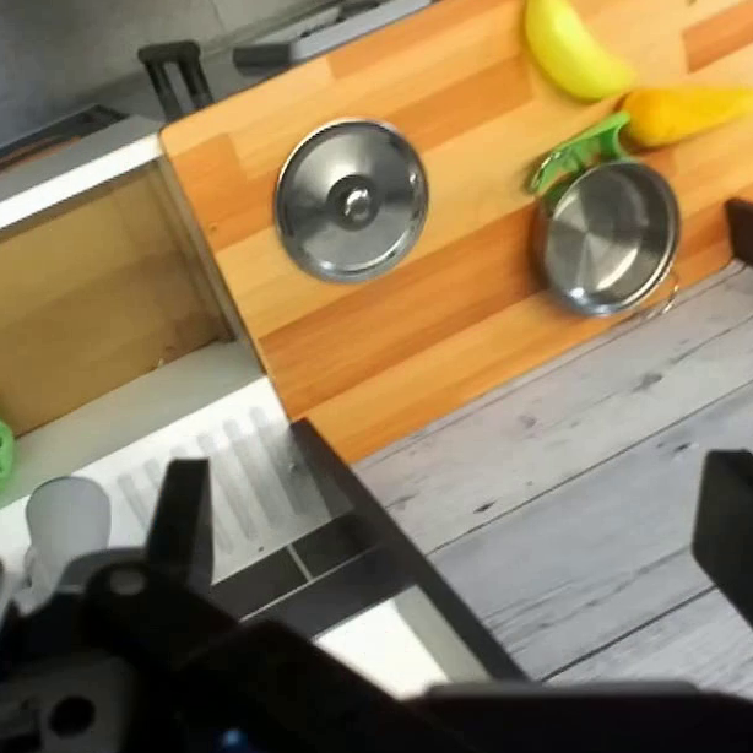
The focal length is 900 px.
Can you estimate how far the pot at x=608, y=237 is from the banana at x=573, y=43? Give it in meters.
roughly 0.126 meters
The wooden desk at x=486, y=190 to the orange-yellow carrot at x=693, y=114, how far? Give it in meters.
roughly 0.131 meters
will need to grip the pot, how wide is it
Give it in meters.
roughly 0.094 meters
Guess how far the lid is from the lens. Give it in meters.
roughly 0.527 meters
